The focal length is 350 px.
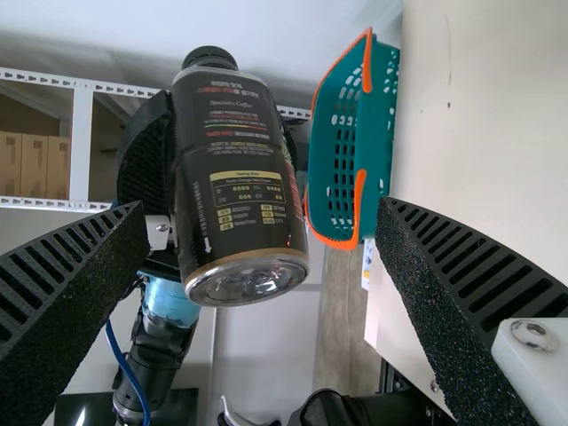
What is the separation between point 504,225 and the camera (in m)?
0.354

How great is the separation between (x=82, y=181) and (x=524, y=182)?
110.3 centimetres

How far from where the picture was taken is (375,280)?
612mm

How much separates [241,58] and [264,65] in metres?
0.077

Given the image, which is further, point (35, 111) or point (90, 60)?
point (35, 111)

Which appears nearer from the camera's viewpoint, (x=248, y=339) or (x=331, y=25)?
(x=331, y=25)

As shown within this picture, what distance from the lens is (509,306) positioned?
0.068 m

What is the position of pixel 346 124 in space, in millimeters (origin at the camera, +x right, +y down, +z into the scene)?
(141, -201, 796)

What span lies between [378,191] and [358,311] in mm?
1805

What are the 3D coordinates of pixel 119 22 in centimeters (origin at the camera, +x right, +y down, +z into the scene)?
(-41.7, -48.0, 86.9)

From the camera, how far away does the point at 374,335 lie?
23.68 inches

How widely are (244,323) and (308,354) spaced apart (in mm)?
581

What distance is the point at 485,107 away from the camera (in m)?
0.387

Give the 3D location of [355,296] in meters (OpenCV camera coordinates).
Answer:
(0.464, 0.553, 2.285)

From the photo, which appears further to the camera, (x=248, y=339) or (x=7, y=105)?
(x=248, y=339)

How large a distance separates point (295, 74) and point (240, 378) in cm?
222.5

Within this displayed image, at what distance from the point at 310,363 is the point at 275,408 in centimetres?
41.9

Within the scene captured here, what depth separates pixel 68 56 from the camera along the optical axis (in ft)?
3.616

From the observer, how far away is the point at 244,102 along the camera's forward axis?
17.0 centimetres

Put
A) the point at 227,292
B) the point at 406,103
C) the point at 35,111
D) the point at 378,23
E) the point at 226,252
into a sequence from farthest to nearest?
the point at 35,111 → the point at 378,23 → the point at 406,103 → the point at 227,292 → the point at 226,252

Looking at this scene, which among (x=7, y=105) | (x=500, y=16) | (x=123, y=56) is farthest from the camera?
(x=7, y=105)

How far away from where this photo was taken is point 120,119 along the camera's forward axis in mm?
1377

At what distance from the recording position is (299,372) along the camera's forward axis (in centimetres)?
268.8
